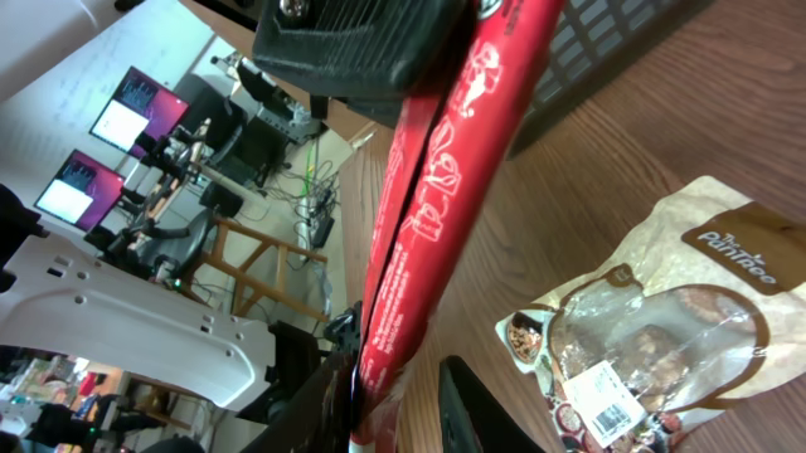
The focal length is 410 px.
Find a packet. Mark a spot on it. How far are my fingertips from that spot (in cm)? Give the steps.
Where the fingertips would meet: at (398, 374), depth ≈ 9.5 cm
Packet: at (664, 337), depth ≈ 28.5 cm
Forward = object depth − fingertip depth = 28.5 − 9.5 = 19.0 cm
Right of the fingertips ≈ 18.7 cm
Down from the fingertips ≈ 4.5 cm
Total distance = √(forward² + right² + down²) = √(19.0² + 18.7² + 4.5²) = 27.0 cm
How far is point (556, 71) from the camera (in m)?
0.429
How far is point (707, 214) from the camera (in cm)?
31.2
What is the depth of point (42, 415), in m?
1.084
